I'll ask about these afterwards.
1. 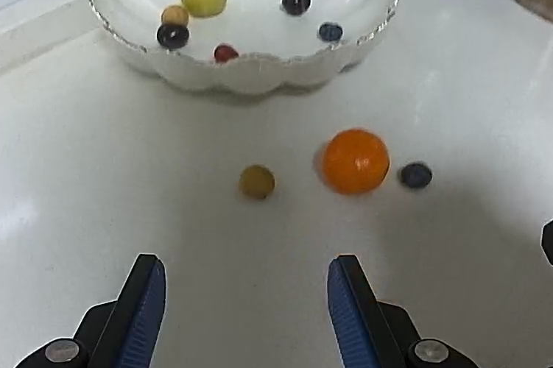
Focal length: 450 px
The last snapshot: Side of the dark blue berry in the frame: right.
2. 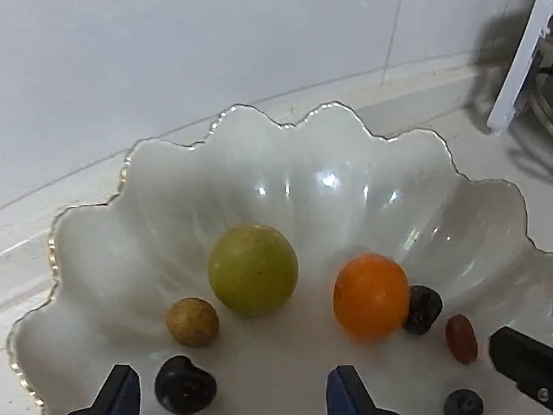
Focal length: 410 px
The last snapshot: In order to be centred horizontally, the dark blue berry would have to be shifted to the right.
